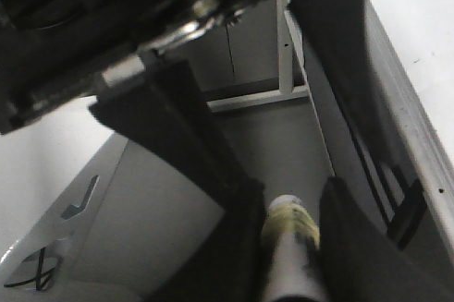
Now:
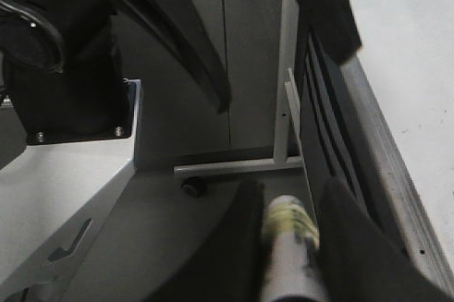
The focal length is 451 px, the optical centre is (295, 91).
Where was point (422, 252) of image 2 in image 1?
[440, 191]
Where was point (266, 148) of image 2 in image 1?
[272, 79]
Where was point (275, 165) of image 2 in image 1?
[281, 96]
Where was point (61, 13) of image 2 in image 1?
moved
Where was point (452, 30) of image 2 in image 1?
out of view
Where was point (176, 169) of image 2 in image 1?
hidden
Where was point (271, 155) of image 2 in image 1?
[277, 86]
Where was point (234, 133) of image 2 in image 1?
[237, 68]
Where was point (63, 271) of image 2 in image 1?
[78, 226]
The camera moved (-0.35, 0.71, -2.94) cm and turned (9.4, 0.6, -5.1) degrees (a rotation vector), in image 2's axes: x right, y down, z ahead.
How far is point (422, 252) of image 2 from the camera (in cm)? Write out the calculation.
In image 1: (440, 191)
Lens distortion: small
Without the rotation = (440, 191) rotated by (-9.4, -0.6, 5.1) degrees = (429, 285)
Parallax in y = 285 - 252 = 33 px
Pixels from centre = 285 - 91 = 194 px
Depth = (focal length * move down - pixels from centre * move ahead) / parallax = (451 * 0.71 - 194 * (-2.94)) / 33 = (320.21 - (-570.36)) / 33 = 890.57 / 33 = 27.0 cm
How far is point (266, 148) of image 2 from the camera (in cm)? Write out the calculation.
In image 1: (272, 79)
Lens distortion: small
Without the rotation = (272, 79) rotated by (-9.4, -0.6, 5.1) degrees = (265, 151)
Parallax in y = 151 - 148 = 3 px, too small to triangulate
Estimated depth ~ 132.9 cm
